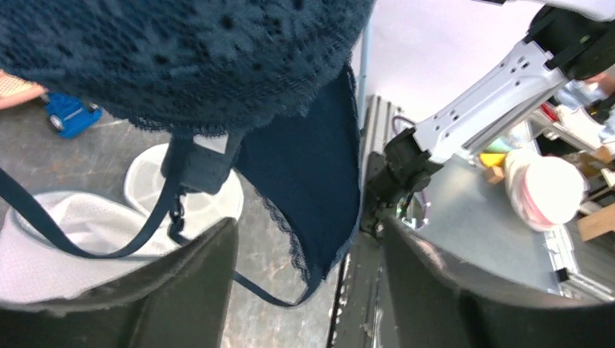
1. How much distance separates the camera from the spot at pixel 525,318, in inches? Digits only.
1.9
2. depth of the spot at pixel 404,154
I need it in inches. Digits only.
21.4
3. Does the spot at pixel 420,200 sit beyond the 10 inches mark from the camera? Write 1 for yes and 0 for no.
1
4. Find the difference in distance from the camera, the spot at pixel 598,186 versus the spot at pixel 598,63. I need it in inches. Digits only.
92.5
5. Checking: how far is the spot at pixel 391,38 from my camera right now, in inches? Digits only.
29.6
